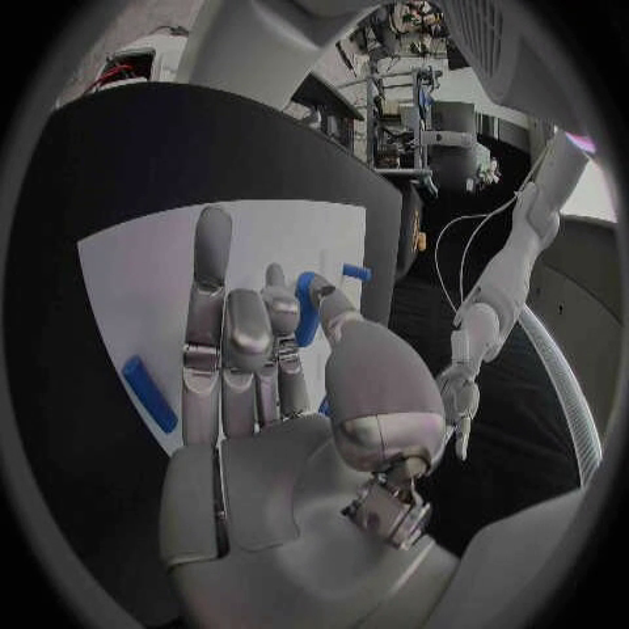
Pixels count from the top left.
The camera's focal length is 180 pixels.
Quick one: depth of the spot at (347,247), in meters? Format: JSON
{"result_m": 0.281}
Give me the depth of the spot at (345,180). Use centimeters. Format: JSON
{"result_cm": 24.4}
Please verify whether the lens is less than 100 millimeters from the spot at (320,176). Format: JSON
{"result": false}
